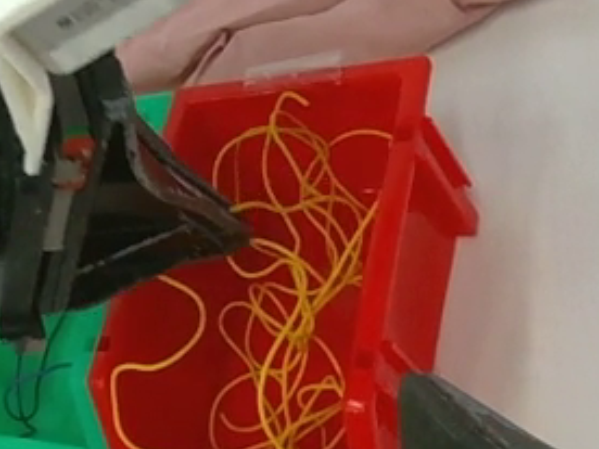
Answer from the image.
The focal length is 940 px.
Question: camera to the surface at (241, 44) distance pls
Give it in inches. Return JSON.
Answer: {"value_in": 19.1}

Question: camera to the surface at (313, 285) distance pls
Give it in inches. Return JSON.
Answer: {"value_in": 16.3}

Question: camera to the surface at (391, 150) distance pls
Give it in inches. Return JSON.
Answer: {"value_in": 13.8}

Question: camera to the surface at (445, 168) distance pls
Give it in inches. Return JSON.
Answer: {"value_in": 14.8}

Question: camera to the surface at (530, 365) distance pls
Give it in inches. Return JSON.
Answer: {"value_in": 14.6}

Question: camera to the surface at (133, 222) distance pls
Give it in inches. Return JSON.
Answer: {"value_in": 12.3}

